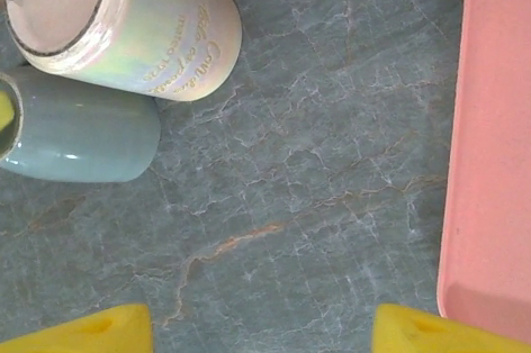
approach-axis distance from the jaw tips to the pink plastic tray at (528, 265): 10.8 centimetres
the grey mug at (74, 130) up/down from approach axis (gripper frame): Down by 2.8 centimetres
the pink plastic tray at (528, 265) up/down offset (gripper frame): Down by 7.3 centimetres
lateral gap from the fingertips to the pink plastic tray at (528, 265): Right by 13.6 centimetres
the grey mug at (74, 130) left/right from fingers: Left by 11.3 centimetres
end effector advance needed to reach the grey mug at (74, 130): 17.8 centimetres
